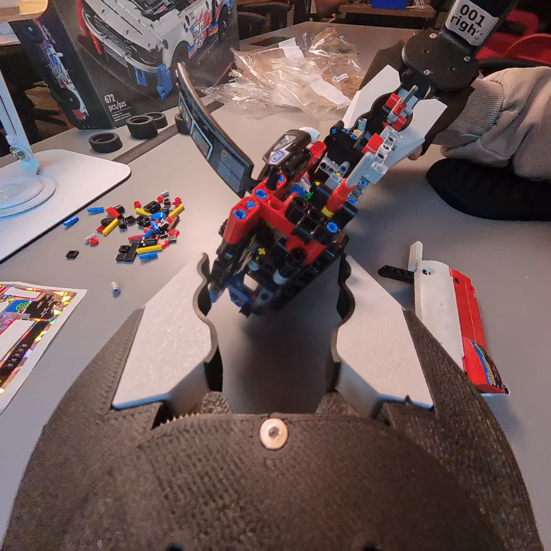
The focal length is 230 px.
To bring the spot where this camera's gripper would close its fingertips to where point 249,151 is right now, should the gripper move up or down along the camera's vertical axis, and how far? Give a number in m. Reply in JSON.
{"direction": "up", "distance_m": 0.186}

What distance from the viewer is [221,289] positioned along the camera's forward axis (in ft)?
0.45

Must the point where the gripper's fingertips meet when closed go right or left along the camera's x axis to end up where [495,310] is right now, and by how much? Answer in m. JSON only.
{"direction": "right", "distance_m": 0.189}

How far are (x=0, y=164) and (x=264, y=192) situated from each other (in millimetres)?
462

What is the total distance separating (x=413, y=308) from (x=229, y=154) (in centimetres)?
18.6

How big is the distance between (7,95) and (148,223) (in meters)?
0.21

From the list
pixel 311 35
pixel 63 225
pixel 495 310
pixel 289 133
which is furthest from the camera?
pixel 311 35

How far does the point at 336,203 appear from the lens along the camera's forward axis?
0.346 feet

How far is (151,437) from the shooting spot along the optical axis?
49mm

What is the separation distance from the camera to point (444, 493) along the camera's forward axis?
0.138ft

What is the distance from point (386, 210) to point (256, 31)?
0.96 m

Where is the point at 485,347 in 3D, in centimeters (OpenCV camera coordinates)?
(15.2, 5.2, 16.7)

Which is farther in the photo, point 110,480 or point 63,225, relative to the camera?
point 63,225

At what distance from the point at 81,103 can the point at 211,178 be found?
27.8 centimetres

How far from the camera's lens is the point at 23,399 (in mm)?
148

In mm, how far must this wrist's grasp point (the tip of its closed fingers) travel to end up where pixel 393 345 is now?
94

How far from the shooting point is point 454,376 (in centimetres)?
6.6

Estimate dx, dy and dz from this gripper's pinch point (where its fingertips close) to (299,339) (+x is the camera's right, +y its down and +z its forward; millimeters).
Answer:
(19, 64, 26)

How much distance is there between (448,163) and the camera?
31.5cm

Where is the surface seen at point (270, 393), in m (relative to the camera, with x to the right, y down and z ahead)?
(-0.003, 0.079, 0.154)

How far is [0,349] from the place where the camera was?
0.530 ft

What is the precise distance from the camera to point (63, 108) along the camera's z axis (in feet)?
1.25

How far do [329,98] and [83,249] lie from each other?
507 mm

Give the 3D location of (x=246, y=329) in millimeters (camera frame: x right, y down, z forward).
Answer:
(-23, 43, 183)

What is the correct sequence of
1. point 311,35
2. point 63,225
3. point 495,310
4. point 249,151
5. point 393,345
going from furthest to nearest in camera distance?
point 311,35, point 249,151, point 63,225, point 495,310, point 393,345

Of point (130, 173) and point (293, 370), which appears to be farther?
point (130, 173)

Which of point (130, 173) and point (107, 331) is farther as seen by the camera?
point (130, 173)
